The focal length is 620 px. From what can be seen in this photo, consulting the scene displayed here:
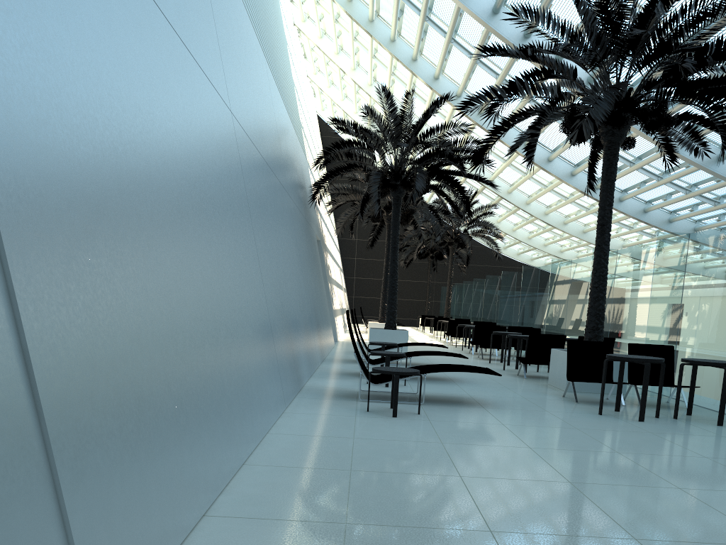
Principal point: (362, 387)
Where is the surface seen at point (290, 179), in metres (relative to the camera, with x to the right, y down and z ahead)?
(-1.47, -4.19, 12.47)

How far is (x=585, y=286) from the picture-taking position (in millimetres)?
14382

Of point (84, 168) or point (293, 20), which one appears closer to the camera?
point (84, 168)

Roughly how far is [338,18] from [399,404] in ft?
71.9

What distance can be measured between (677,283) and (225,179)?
762 centimetres

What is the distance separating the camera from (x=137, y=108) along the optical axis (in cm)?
348

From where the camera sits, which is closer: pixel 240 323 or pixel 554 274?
pixel 240 323

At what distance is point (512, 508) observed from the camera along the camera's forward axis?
3928 mm

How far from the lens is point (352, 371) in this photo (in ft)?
37.7

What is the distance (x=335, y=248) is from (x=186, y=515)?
1212 inches

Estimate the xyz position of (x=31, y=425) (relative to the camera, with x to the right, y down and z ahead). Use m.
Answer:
(-1.06, 0.12, 1.97)

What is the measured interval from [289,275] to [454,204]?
880 centimetres

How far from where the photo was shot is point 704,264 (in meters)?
9.37

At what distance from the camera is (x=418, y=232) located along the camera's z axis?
76.3 ft

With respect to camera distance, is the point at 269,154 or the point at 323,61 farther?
the point at 323,61

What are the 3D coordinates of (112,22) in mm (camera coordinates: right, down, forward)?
(-1340, -1952, 3306)

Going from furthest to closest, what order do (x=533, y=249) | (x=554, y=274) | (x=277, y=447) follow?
(x=533, y=249), (x=554, y=274), (x=277, y=447)

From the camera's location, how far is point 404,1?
59.1 feet

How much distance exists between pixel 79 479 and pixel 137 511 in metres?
0.48

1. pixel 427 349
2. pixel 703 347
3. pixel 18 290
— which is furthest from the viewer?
pixel 427 349

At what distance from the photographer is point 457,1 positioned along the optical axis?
596 inches

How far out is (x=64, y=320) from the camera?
7.38ft

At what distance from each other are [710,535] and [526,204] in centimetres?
2602
